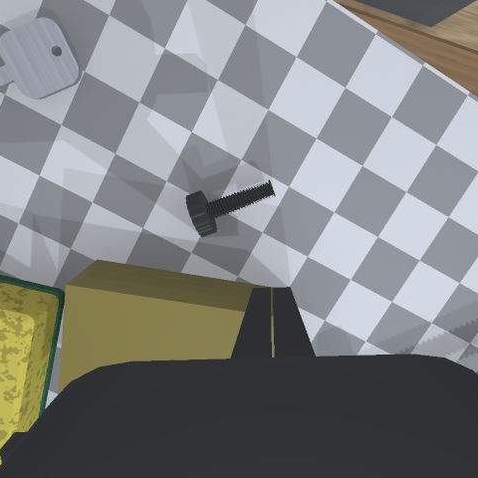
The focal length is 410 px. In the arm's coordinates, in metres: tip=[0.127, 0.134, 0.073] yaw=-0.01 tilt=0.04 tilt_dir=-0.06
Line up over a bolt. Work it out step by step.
Bolt: at (221, 206)
Going straight down, the gripper lands at: (268, 270)
Gap right in the image ≈ -0.019 m
Gap up in the image ≈ 0.033 m
Image right, in the arm's axes = (cos(yaw), sin(yaw)) = (cos(-0.01), sin(-0.01)) = (1.000, -0.010)
Image up, in the arm's axes = (-sin(yaw), cos(yaw)) = (0.010, 1.000)
Move = gap right × image right + gap up × image up = -0.019 × (1.000, -0.010) + 0.033 × (0.010, 1.000) = (-0.019, 0.033) m
Target = tip + move = (0.127, 0.134) + (-0.019, 0.033) = (0.108, 0.167) m
Length of the move = √((-0.019)² + 0.033²) = 0.038 m
Lined up before moving (within 0.02 m)? 0.038 ≥ 0.02, so no
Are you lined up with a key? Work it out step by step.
Key: at (31, 63)
Going straight down, the gripper lands at: (268, 270)
Gap right in the image ≈ -0.093 m
Gap up in the image ≈ 0.091 m
Image right, in the arm's axes = (cos(yaw), sin(yaw)) = (cos(-0.01), sin(-0.01)) = (1.000, -0.010)
Image up, in the arm's axes = (-sin(yaw), cos(yaw)) = (0.010, 1.000)
Move = gap right × image right + gap up × image up = -0.093 × (1.000, -0.010) + 0.091 × (0.010, 1.000) = (-0.092, 0.092) m
Target = tip + move = (0.127, 0.134) + (-0.092, 0.092) = (0.035, 0.226) m
Length of the move = √((-0.092)² + 0.092²) = 0.130 m
Lined up (within 0.02 m)? 0.130 ≥ 0.02, so no
